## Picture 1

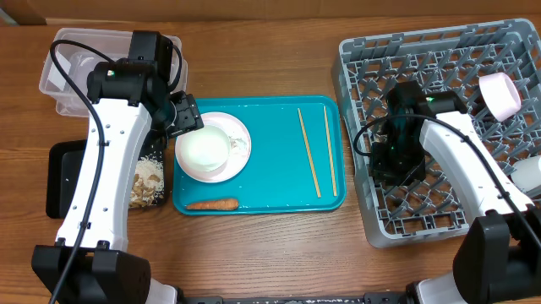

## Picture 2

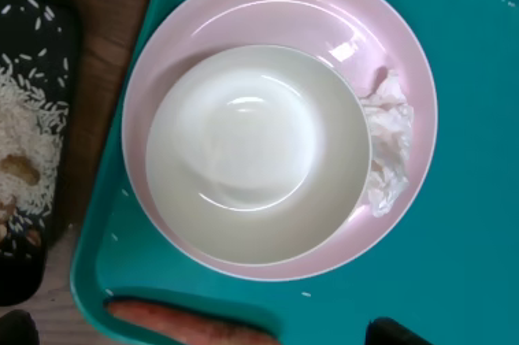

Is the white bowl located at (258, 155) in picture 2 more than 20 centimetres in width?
nope
